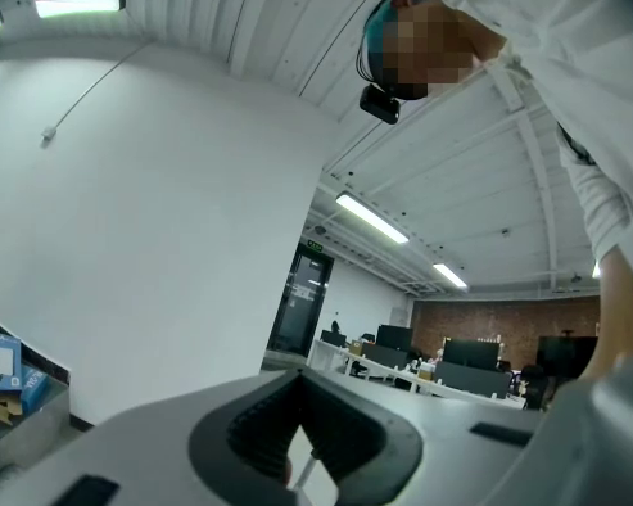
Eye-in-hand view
Along the camera's viewing axis, the point at (x=304, y=314) is 381 cm out.
Seen from the camera, the point at (x=344, y=351) lies at a depth of 283 cm.
The point at (x=380, y=242) sits 351 cm from the camera.
Looking through the camera, the point at (x=324, y=129) is about 153 cm away.
The estimated depth of the point at (x=225, y=152) from the camera is 105 cm.
The distance between the camera and the point at (x=258, y=163) comes out to 116 cm.
